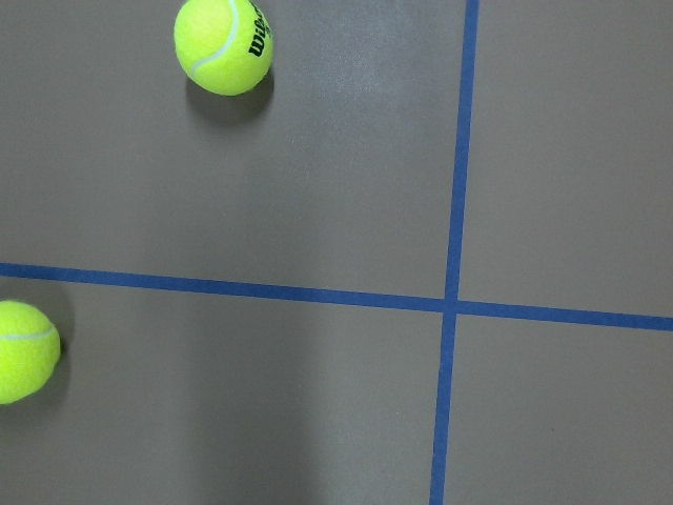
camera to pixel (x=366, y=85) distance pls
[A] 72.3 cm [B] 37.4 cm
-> B
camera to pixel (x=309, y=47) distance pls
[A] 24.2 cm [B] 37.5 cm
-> B
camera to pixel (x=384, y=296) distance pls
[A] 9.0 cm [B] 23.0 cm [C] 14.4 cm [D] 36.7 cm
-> D
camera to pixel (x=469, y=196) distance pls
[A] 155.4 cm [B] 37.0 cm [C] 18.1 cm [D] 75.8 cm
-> B
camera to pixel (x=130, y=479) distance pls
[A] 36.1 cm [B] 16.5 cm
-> A
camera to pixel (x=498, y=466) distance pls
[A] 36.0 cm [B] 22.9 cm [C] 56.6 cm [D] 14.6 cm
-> A
